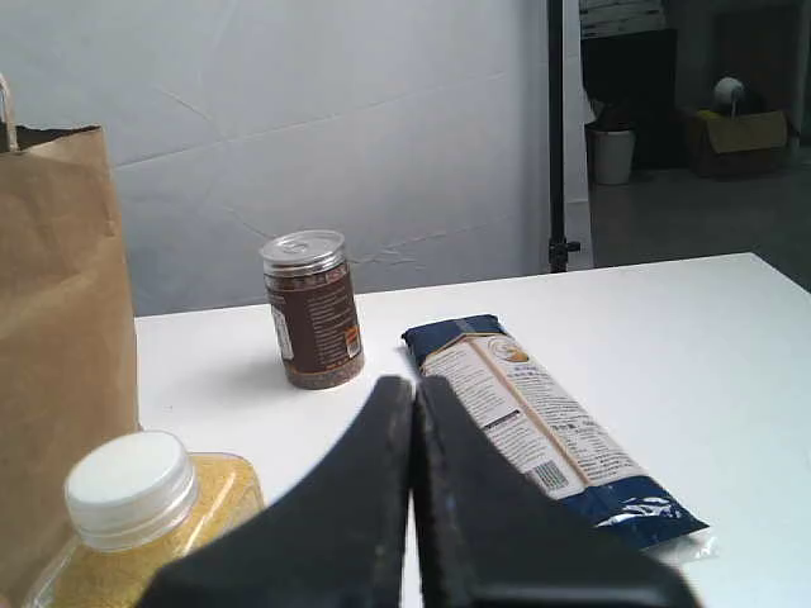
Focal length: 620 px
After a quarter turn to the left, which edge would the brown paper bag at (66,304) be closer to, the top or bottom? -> bottom
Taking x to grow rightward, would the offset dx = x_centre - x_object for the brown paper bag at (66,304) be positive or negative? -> positive
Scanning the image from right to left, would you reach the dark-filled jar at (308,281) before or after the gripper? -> after
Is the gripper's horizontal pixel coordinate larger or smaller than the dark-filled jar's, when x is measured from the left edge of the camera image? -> larger
